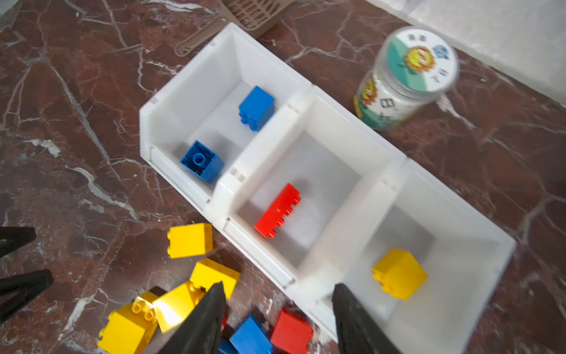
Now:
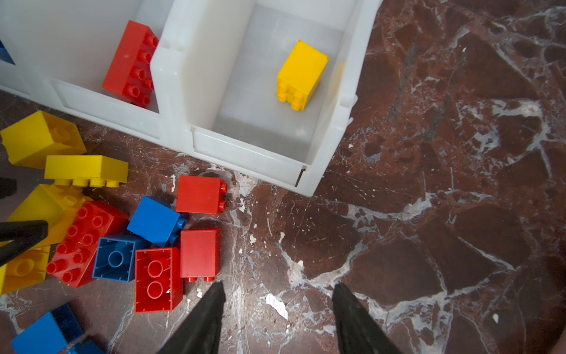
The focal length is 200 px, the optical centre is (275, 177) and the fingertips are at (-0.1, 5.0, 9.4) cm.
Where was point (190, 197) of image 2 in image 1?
[285, 336]
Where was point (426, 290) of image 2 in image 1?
out of view
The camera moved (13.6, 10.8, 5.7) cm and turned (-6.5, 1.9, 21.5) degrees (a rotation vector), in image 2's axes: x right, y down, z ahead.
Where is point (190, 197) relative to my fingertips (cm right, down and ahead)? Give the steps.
Same point in image 1: (285, 336)
Lens distortion: small
Corrected for the turn = (285, 336) rotated by (6.5, -1.9, -21.5) degrees = (327, 290)
Shift in x = 327 - 190 = 137 px
Pixels from centre = 327 - 275 = 52 px
Depth = (focal length * move right - pixels from centre * move ahead) / shift = (200 * 13.6 - 52 * 5.7) / 137 = (2720 - 296.4) / 137 = 2423.6 / 137 = 17.7 cm
Right of the camera: about -7.5 cm
Down from the camera: about 1.6 cm
Offset = (right, down, depth) - fingertips = (-7.5, 1.6, 17.7) - (-0.1, 5.0, 9.4) = (-7.4, -3.4, 8.3) cm
Between the fingers? no
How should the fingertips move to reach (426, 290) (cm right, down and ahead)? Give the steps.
Same point in image 1: out of view, so can't triangulate
Depth by eye: about 18.8 cm
Right of the camera: about 14.2 cm
Down from the camera: about 9.9 cm
Offset = (right, down, depth) - fingertips = (14.2, 9.9, 18.8) - (-0.1, 5.0, 9.4) = (14.3, 4.9, 9.4) cm
Between the fingers? no
